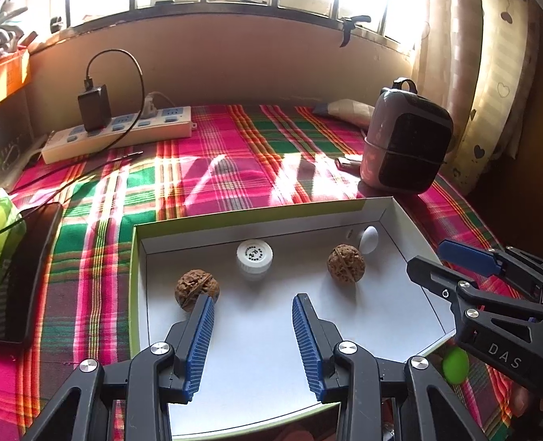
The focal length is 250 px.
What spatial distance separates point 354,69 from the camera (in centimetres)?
48.7

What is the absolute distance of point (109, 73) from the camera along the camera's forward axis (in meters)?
0.340

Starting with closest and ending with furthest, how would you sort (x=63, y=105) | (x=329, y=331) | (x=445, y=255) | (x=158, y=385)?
1. (x=158, y=385)
2. (x=329, y=331)
3. (x=445, y=255)
4. (x=63, y=105)

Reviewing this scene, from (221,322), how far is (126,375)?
0.098 meters

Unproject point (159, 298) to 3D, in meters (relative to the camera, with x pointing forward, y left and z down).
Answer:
(0.159, 0.081, 0.056)

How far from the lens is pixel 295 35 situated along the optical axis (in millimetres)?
406

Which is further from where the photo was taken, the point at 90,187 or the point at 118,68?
the point at 118,68

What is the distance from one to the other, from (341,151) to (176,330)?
13.84 inches

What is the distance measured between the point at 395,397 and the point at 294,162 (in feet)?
0.935

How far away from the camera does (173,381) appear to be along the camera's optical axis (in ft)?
0.202

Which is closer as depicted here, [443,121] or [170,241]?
[170,241]

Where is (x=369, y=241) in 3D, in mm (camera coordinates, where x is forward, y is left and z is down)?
(206, -87, 17)

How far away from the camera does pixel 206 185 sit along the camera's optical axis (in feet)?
0.843

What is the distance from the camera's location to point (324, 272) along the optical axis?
0.650 ft

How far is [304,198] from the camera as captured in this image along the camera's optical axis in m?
0.264

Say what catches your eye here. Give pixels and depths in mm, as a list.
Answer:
- box (405, 222): 218 mm

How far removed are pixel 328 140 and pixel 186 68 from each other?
0.304 metres

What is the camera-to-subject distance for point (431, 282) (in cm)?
12.8
